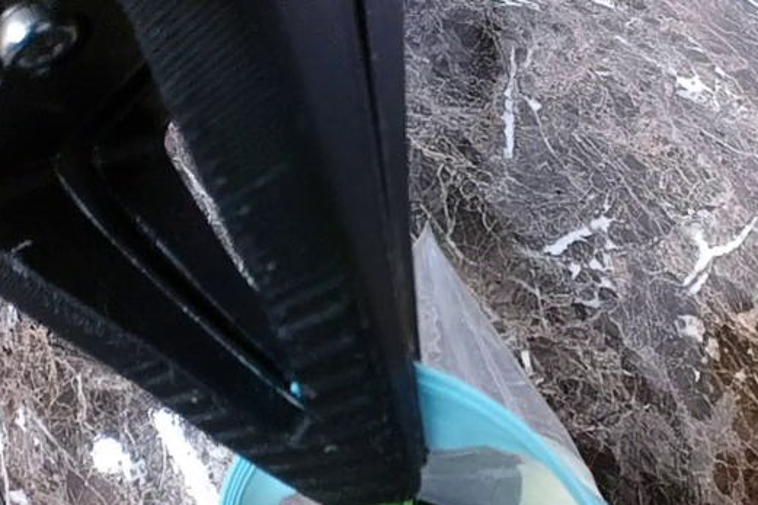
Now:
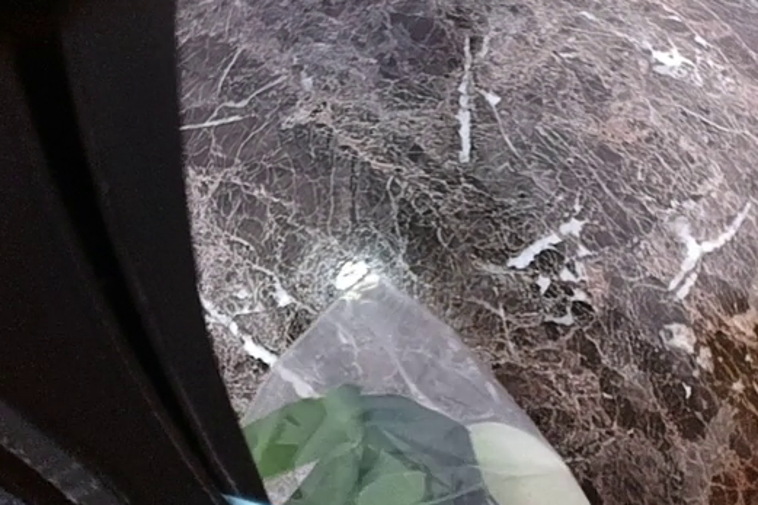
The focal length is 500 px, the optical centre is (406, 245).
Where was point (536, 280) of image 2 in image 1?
[568, 266]
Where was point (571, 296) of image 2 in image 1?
[598, 282]
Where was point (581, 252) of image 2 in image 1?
[608, 245]
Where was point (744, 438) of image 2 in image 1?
[744, 422]
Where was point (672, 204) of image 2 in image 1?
[689, 212]
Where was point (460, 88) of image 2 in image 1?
[506, 92]
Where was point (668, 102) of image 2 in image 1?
[689, 123]
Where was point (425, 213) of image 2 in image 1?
[472, 199]
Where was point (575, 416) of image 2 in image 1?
[598, 389]
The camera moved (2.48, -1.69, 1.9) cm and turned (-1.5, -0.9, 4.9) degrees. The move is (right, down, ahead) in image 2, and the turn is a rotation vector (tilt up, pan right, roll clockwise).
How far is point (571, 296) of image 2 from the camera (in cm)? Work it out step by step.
In image 1: (598, 282)
Lens distortion: too large to triangulate
Estimated depth ~ 19.6 cm
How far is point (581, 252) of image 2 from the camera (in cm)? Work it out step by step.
In image 1: (608, 245)
Lens distortion: too large to triangulate
Estimated depth ~ 20.3 cm
